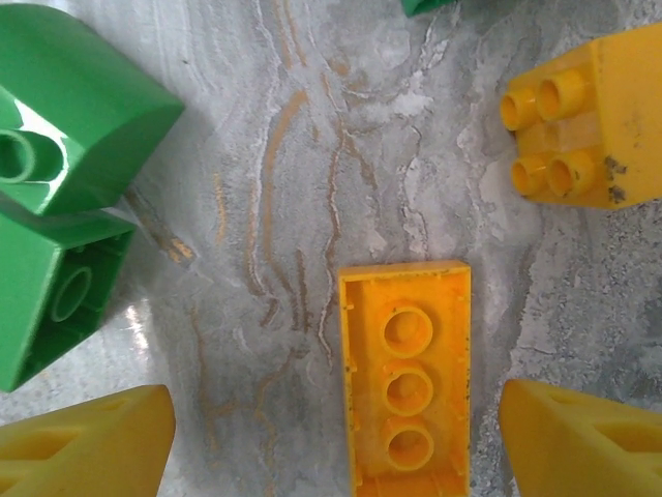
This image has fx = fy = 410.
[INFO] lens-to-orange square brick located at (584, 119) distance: 77 millimetres
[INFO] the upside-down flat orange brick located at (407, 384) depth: 103 millimetres
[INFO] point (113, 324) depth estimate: 106 millimetres
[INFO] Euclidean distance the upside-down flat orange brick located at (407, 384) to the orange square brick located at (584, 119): 72 millimetres
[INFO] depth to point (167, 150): 99 millimetres
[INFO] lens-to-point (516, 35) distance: 100 millimetres
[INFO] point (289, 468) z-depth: 117 millimetres
